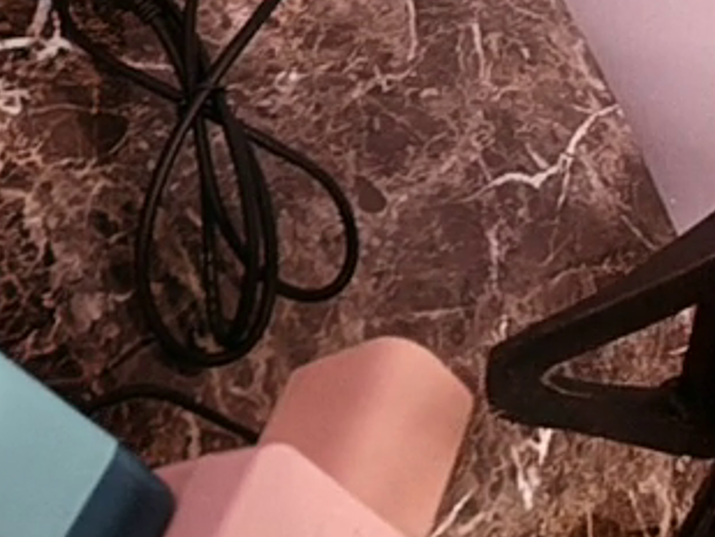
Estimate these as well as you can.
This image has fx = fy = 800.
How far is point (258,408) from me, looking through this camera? 24.8 centimeters, roughly.
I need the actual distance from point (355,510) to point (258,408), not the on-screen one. I get 14.0 centimeters.
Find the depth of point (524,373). Estimated at 17.5 centimeters.
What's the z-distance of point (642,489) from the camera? Maybe 39.8 centimeters.
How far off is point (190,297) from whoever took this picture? About 24.5 centimeters from the camera.
